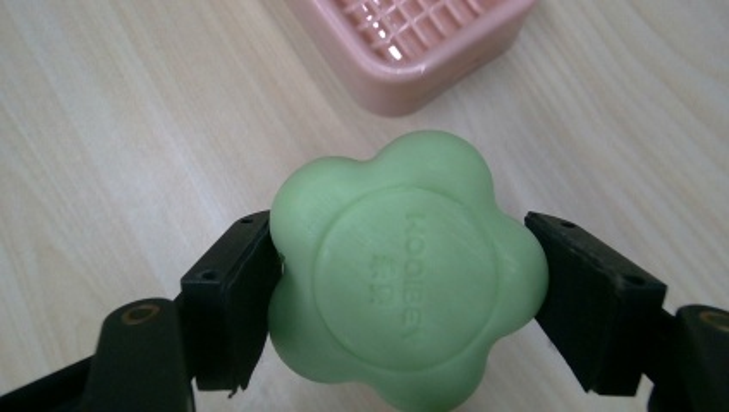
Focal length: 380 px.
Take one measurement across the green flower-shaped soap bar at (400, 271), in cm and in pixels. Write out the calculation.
Actual size ≈ 5.2 cm
Edge pixels: (284, 271), (545, 271)
Apparent size = 545 - 284 = 261 px
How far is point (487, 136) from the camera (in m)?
0.167
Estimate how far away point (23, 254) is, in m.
0.163
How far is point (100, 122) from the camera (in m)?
0.169
